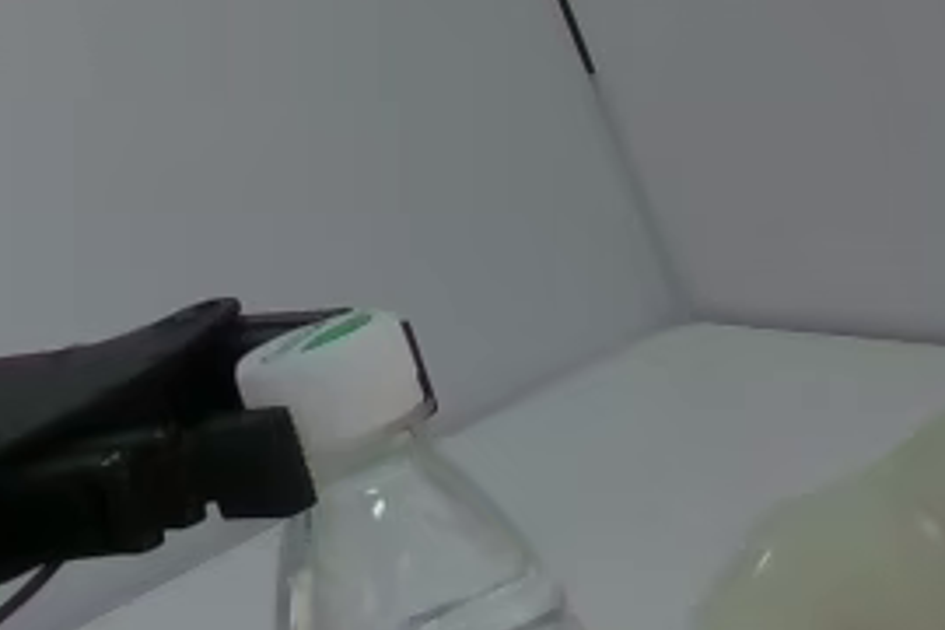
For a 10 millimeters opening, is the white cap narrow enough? nope
